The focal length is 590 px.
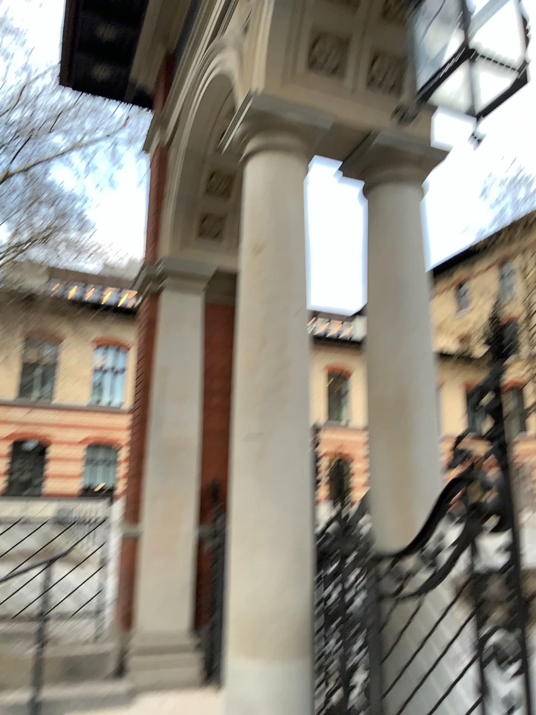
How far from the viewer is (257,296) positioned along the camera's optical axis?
2840 mm

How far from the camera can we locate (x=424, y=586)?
2264 millimetres

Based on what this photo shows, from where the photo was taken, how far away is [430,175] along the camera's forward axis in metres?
3.33

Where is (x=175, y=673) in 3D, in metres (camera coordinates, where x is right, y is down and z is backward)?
(-0.65, 2.29, -4.21)

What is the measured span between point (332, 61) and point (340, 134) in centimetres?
41

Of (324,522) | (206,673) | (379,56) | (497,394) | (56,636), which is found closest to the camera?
(497,394)

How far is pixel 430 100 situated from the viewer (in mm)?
2416

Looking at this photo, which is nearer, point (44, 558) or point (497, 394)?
point (497, 394)

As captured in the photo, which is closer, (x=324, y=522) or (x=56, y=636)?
(x=324, y=522)

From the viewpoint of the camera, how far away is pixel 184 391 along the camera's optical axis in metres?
4.81

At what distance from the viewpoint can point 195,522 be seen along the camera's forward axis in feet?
15.0

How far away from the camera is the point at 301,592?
8.30 ft

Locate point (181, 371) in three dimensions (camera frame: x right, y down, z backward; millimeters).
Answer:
(-697, 176, -4844)

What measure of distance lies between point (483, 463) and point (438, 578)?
0.53 m

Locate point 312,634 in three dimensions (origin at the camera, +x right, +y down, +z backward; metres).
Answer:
(0.20, 1.23, -2.58)

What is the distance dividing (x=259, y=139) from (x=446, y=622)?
8.05 feet

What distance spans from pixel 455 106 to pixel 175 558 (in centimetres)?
360

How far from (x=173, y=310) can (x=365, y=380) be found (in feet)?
7.57

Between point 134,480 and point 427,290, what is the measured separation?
9.43 feet

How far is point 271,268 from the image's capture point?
2.87 meters

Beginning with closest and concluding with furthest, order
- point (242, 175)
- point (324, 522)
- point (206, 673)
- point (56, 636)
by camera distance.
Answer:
point (324, 522)
point (242, 175)
point (56, 636)
point (206, 673)

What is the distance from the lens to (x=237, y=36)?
11.4 feet

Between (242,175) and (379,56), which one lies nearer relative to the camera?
(242,175)
